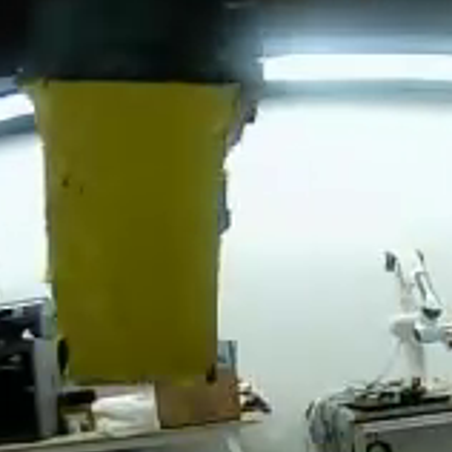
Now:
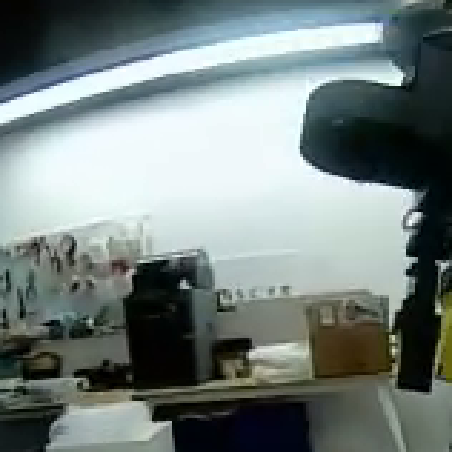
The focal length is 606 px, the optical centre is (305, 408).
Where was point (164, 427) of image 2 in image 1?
out of view
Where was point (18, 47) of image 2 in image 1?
out of view
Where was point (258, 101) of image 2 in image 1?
hidden
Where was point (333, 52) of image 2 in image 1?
hidden
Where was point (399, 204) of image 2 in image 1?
[247, 248]
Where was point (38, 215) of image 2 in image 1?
out of view
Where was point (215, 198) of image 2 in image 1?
hidden
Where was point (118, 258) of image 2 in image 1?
out of view
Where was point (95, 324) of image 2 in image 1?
out of view
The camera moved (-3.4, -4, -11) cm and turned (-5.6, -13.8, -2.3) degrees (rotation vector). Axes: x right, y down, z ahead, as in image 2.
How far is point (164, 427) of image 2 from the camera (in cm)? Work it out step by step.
In image 1: out of view, so can't triangulate
Depth by eye ≈ 248.8 cm
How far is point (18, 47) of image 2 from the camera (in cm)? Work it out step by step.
In image 1: out of view, so can't triangulate
Depth by eye ≈ 284.6 cm
